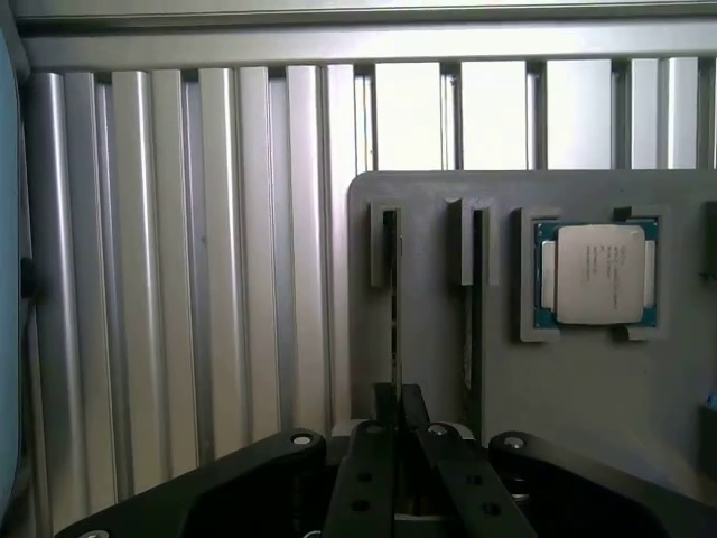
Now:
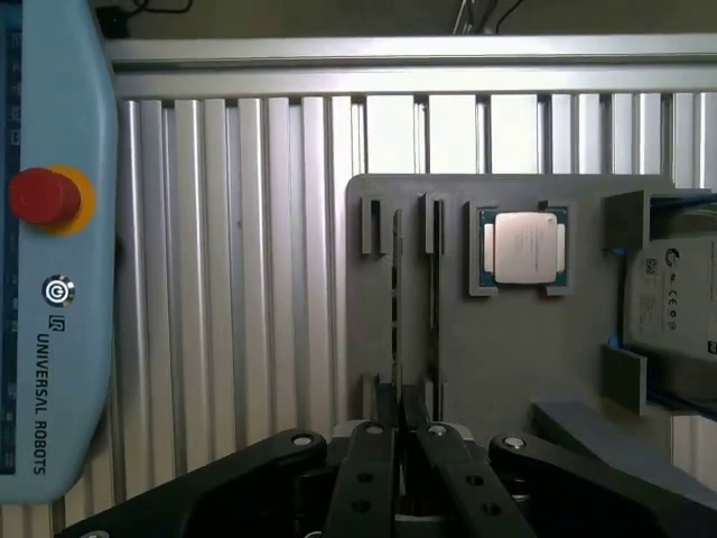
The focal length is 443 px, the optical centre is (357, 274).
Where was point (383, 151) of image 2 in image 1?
[398, 138]
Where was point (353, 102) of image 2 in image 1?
[357, 72]
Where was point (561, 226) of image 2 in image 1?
[650, 244]
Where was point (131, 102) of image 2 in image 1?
[52, 75]
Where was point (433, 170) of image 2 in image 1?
[466, 165]
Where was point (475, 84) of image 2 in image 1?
[525, 46]
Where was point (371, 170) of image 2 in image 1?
[382, 166]
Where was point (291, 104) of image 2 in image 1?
[272, 76]
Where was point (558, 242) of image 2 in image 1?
[646, 266]
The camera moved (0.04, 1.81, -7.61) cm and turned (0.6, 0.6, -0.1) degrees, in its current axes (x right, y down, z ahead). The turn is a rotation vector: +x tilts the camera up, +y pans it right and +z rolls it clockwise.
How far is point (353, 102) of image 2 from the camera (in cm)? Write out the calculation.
Same point in image 1: (357, 72)
Lens distortion: small
Corrected for the turn = (357, 72) rotated by (-0.6, -0.6, 0.1) degrees = (353, 78)
Parallax in y = 78 - 102 = -24 px
Pixels from centre = 78 - 274 = -196 px
Depth = (focal length × move down - pixels from centre × move ahead) / parallax = (443 × 1.81 - (-196) × (-7.61)) / (-24) = (801.83 - 1491.56) / (-24) = -689.73 / (-24) = 28.7 cm
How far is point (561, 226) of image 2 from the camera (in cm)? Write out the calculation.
Same point in image 1: (650, 244)
Lens distortion: small
Corrected for the turn = (650, 244) rotated by (-0.6, -0.6, 0.1) degrees = (643, 249)
Parallax in x = 643 - 561 = 82 px
Pixels from centre = 643 - 357 = 286 px
Depth = (focal length × move right - pixels from centre × move ahead) / parallax = (443 × 0.04 - 286 × (-7.61)) / 82 = (17.72 - (-2176.46)) / 82 = 2194.18 / 82 = 26.8 cm
